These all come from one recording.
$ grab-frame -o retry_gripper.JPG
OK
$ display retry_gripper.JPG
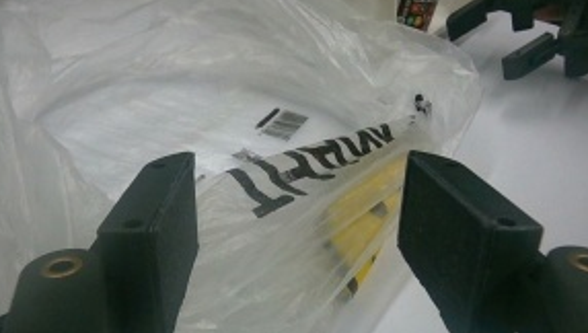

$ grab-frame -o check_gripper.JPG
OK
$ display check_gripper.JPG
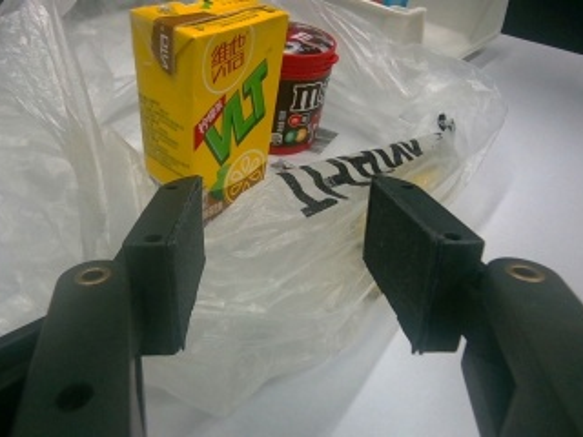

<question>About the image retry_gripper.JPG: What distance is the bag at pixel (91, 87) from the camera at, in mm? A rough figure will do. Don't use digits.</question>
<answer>three hundred twelve millimetres</answer>
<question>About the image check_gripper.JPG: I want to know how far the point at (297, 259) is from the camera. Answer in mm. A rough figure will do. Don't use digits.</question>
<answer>one hundred forty-three millimetres</answer>
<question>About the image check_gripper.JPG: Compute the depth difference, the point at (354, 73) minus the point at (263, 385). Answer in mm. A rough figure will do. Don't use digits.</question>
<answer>one hundred forty-five millimetres</answer>
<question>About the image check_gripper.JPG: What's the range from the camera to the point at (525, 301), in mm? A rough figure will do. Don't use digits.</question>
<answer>sixty-six millimetres</answer>
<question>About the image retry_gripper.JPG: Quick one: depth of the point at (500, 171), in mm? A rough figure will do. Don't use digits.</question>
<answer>three hundred eighteen millimetres</answer>
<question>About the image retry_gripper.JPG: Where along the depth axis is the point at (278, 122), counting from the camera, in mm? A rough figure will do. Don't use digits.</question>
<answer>three hundred sixteen millimetres</answer>
